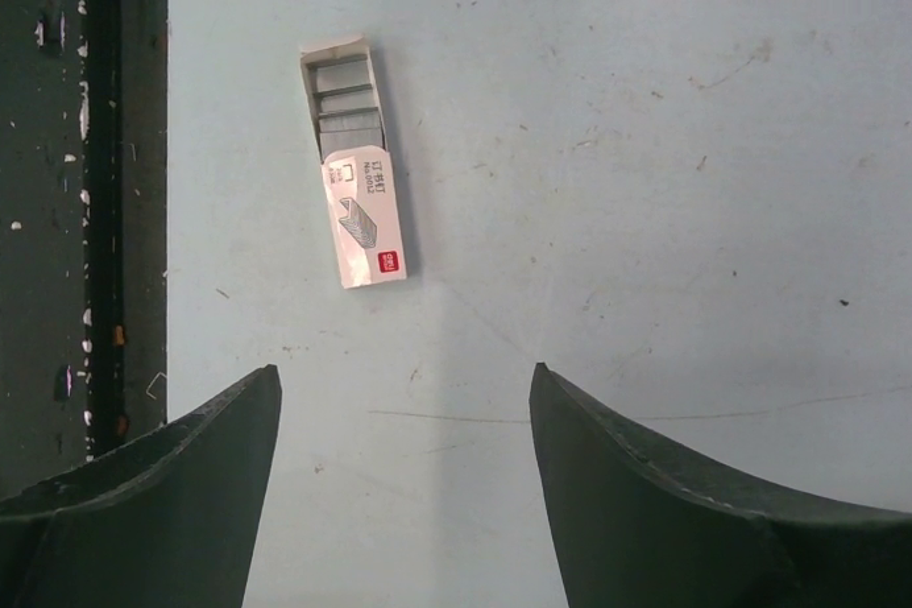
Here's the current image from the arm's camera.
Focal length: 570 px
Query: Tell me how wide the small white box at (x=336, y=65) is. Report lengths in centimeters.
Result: 2.9
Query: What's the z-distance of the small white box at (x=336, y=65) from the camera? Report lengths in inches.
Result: 9.7
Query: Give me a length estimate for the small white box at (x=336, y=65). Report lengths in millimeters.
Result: 105
